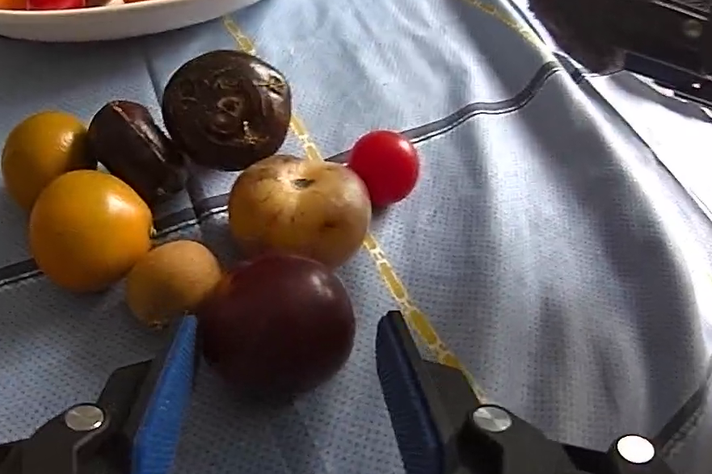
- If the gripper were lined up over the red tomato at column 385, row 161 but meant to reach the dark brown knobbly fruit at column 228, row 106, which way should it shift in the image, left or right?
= left
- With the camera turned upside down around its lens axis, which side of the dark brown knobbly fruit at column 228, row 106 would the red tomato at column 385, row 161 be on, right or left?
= left
